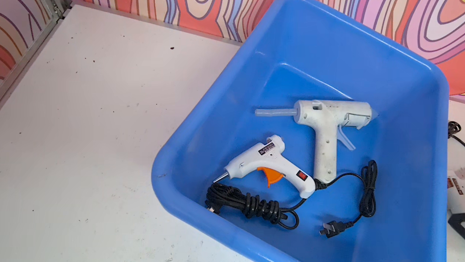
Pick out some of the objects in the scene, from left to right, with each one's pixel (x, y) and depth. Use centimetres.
white glue gun: [267, 157]; 37.5 cm
white glue gun: [327, 118]; 42.9 cm

